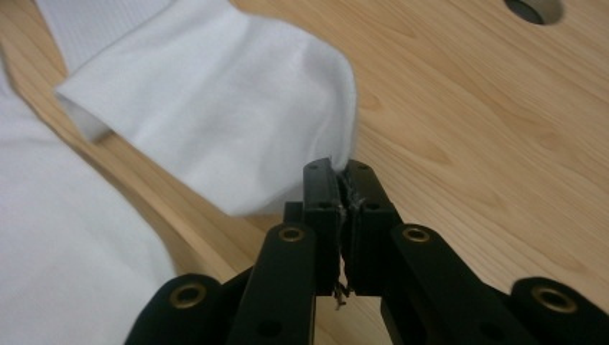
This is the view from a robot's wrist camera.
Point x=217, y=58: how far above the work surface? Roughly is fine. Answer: It's 17mm up.
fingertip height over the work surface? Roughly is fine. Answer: The tips are 44mm up.
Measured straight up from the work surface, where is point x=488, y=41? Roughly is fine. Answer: It's 0mm up.
